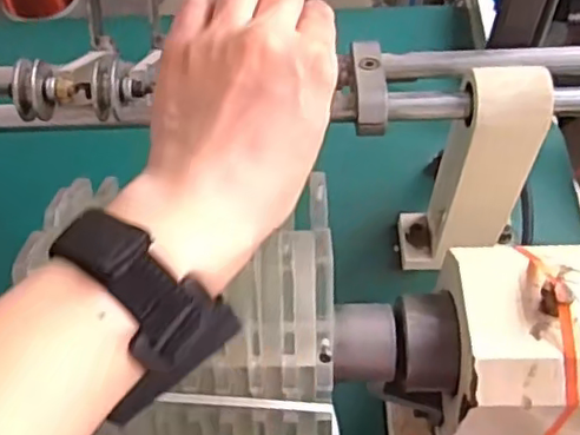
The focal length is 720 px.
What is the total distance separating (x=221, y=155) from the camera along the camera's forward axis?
274 mm

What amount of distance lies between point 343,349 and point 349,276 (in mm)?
198

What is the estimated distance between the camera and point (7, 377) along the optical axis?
21.9cm

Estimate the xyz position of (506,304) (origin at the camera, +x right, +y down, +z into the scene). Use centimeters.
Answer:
(12.4, 5.0, 41.9)

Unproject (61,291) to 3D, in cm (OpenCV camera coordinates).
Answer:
(-7.7, 2.5, 23.8)

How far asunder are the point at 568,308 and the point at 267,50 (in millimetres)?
232

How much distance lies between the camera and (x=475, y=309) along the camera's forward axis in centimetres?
41.6

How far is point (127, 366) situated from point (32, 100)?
0.228 meters

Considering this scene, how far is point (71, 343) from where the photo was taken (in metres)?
0.230

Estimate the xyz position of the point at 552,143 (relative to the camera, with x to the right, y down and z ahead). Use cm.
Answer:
(25.6, -7.3, 71.9)

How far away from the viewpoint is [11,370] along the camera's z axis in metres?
0.220

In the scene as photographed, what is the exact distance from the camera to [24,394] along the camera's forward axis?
21.9 cm

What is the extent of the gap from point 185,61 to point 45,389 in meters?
0.140

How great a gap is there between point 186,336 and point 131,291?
0.029m

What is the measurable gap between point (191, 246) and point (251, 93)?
0.213ft

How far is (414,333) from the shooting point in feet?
1.416

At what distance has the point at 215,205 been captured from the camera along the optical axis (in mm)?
269

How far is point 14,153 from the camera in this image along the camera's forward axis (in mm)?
793
